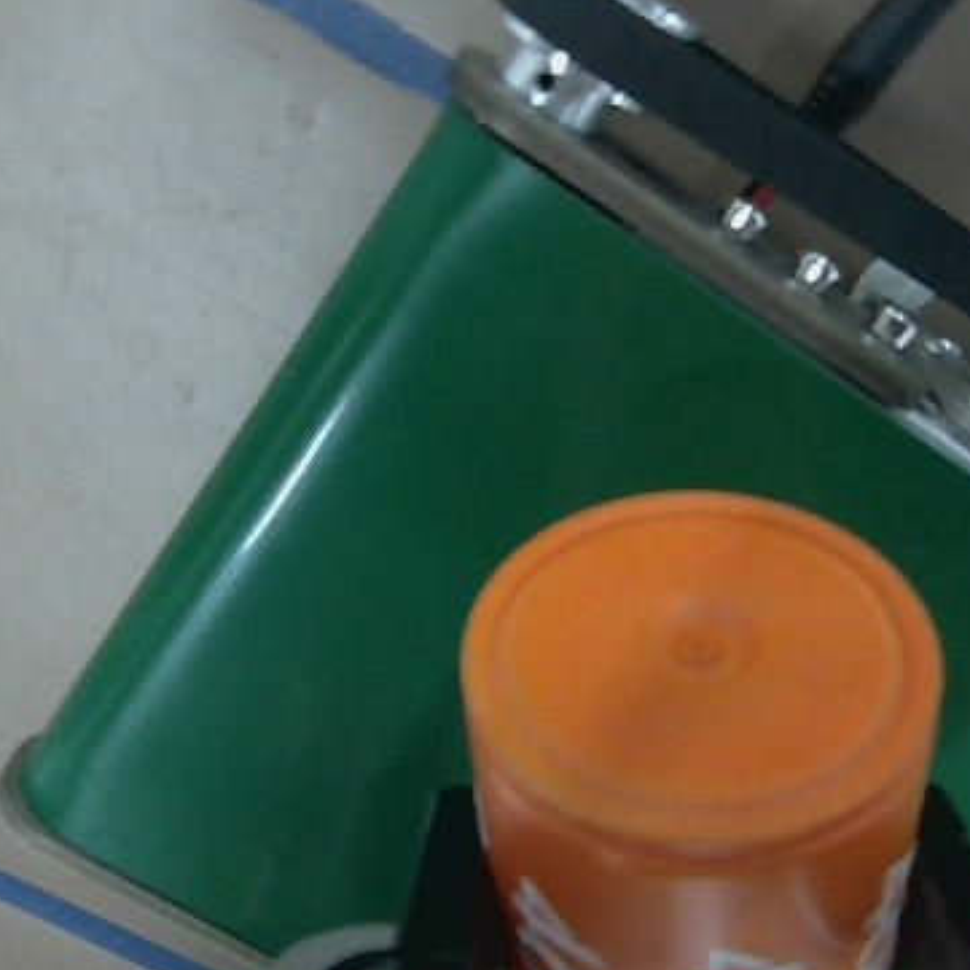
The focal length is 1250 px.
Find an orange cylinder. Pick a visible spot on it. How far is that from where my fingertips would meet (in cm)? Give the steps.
Where the fingertips would meet: at (684, 854), depth ≈ 16.0 cm
Orange cylinder: at (702, 670), depth ≈ 11.6 cm
Ahead = object depth − fingertip depth = 11.6 − 16.0 = -4.4 cm
Right of the fingertips ≈ -0.2 cm
Down from the fingertips ≈ -3.3 cm
Straight-line distance = √(ahead² + right² + down²) = √((-4.4)² + (-0.2)² + (-3.3)²) = 5.5 cm
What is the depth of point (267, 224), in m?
0.25
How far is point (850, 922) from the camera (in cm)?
11.9
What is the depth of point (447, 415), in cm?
18.7
